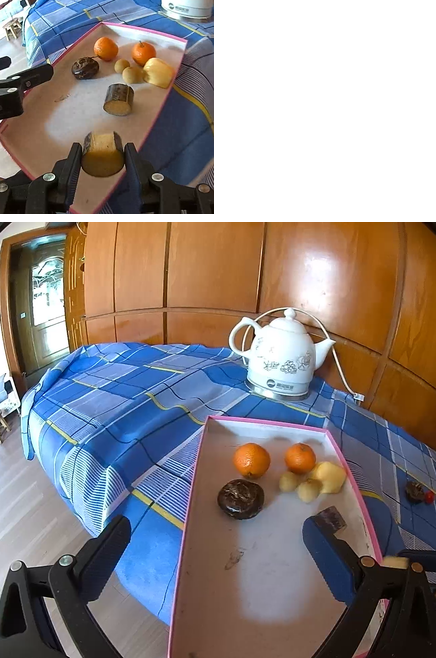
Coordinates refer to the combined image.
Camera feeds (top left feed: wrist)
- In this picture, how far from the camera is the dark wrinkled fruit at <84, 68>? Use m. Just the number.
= 0.240
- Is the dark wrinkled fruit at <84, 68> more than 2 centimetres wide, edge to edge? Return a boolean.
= true
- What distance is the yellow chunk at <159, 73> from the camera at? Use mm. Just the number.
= 210
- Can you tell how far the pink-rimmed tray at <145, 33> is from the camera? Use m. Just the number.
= 0.276
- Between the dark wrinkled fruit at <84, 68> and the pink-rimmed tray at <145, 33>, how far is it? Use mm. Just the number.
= 141
